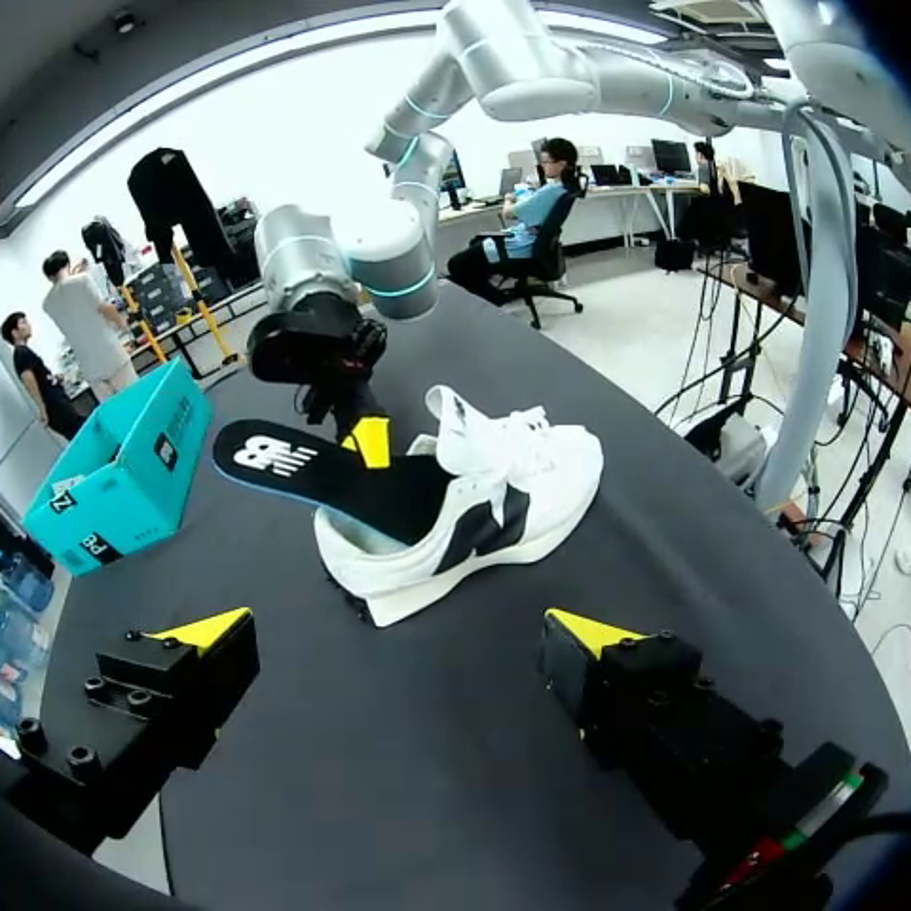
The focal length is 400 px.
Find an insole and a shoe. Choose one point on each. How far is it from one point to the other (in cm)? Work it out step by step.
Insole: pixel (272, 456), depth ≈ 30.4 cm
Shoe: pixel (524, 473), depth ≈ 34.4 cm
Gap in the image plane ≈ 21.1 cm
Depth gap = 34.4 - 30.4 = 4.0 cm
Distance = √(gap in the image plane² + depth gap²) = √(21.1² + 4.0²) = 21.5 cm
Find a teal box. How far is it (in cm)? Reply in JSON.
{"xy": [135, 450], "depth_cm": 50.7}
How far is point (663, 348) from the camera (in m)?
1.812
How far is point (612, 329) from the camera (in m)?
2.089
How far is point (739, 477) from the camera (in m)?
0.821
